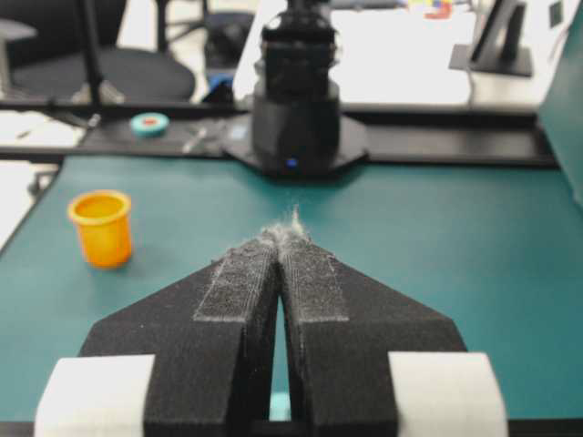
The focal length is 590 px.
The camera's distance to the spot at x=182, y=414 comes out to 7.7 centimetres.
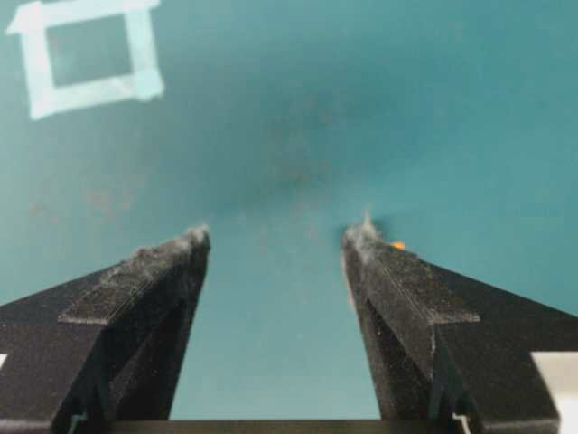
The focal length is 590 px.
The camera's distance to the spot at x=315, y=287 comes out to 28.2 centimetres.
